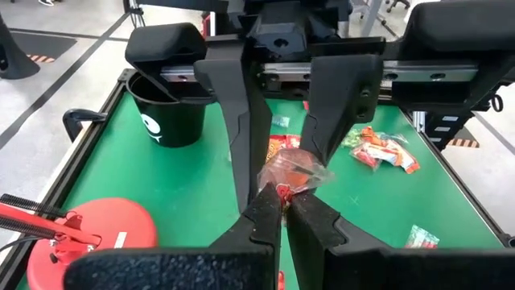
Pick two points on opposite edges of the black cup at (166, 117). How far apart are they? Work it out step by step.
Actual size ≈ 13.3 cm
Edges: (135, 102), (200, 134)
Size in pixels = sqrt((200 - 135)^2 + (134 - 102)^2) = 72 px
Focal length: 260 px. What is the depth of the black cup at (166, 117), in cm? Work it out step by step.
Distance = focal length * actual size / size in pixels = 260 * 13.3 / 72 = 48.0 cm
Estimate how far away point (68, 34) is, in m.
2.613
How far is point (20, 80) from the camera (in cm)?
199.4
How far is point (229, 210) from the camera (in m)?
0.427
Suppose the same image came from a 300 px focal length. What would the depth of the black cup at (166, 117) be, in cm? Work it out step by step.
Distance = focal length * actual size / size in pixels = 300 * 13.3 / 72 = 55.4 cm
